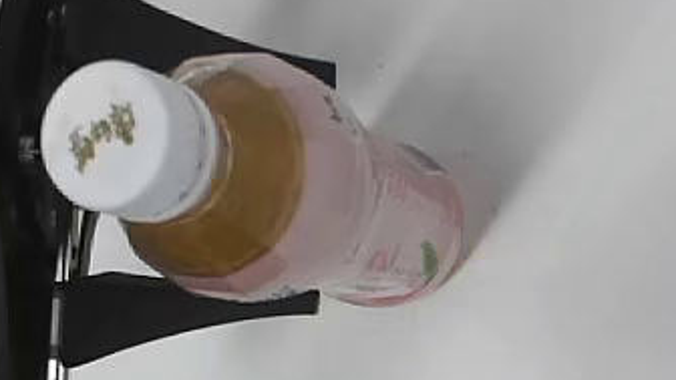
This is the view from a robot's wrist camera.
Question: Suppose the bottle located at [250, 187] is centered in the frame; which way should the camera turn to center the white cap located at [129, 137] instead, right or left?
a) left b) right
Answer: a)

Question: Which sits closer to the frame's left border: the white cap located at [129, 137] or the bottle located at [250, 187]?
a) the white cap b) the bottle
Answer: a)

